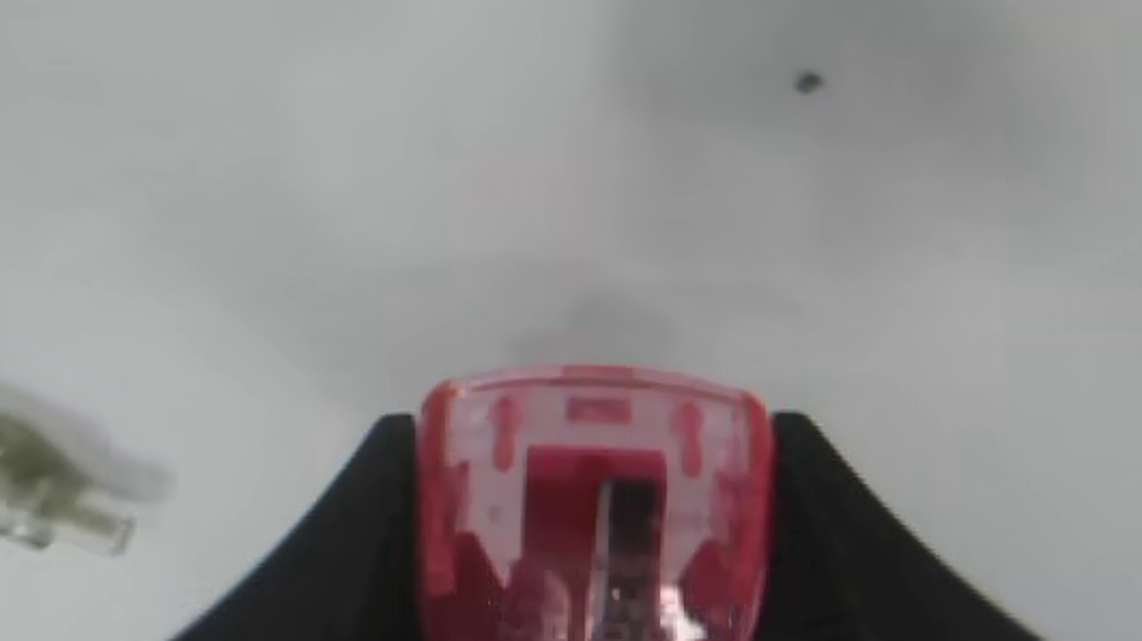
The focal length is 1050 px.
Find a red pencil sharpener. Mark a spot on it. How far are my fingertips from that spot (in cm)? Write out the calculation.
Where the fingertips would meet: at (586, 440), depth ≈ 12.1 cm
Red pencil sharpener: at (592, 553), depth ≈ 10.3 cm
Forward = object depth - fingertip depth = 10.3 - 12.1 = -1.8 cm
Right of the fingertips ≈ 0.1 cm
Down from the fingertips ≈ 0.7 cm
Total distance = sqrt(forward^2 + right^2 + down^2) = sqrt((-1.8)^2 + 0.1^2 + 0.7^2) = 1.9 cm
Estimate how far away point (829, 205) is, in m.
0.145
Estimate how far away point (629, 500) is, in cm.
10.2
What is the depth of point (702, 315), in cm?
15.3
